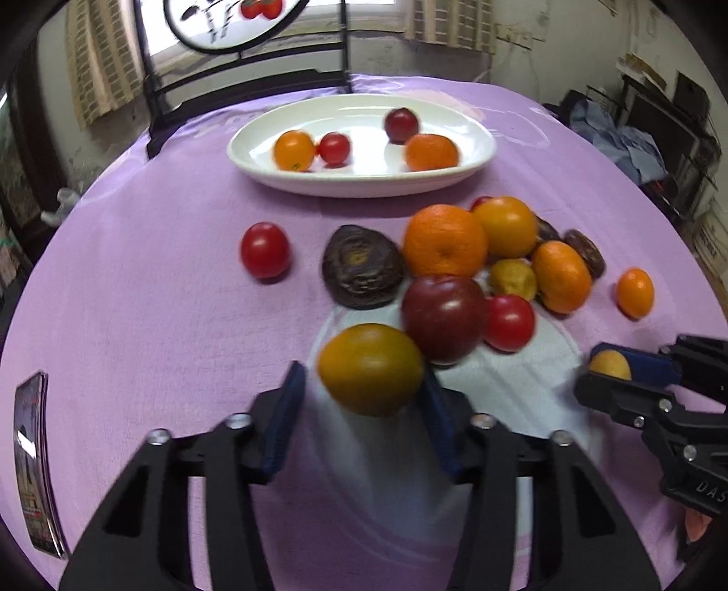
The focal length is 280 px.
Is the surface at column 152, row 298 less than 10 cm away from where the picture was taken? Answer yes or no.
No
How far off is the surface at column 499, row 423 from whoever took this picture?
Estimated at 7.2 cm.
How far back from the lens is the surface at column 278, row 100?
That's 38.6 cm.
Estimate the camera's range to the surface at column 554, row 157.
Somewhere near 26.3 cm.
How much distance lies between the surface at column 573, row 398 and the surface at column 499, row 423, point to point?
Around 8.3 cm.
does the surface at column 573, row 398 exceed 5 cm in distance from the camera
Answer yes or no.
Yes
